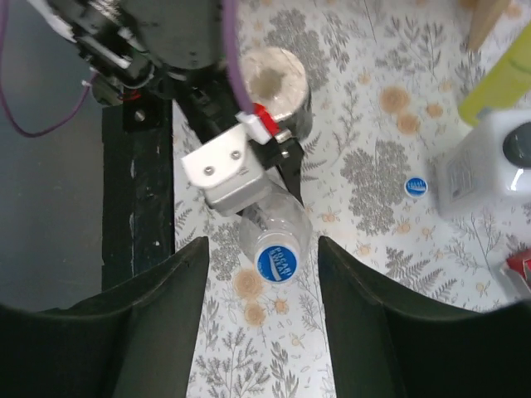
Would you need to slide right to line up with the blue bottle cap at x=416, y=186? Return JSON.
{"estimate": true}
Would you need to slide right to line up with the white bottle at x=485, y=172? Return JSON.
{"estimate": true}
Give the along-axis distance from the fingertip plane to the white bottle at x=485, y=172. I need it in cm. Return JSON.
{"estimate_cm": 12.0}
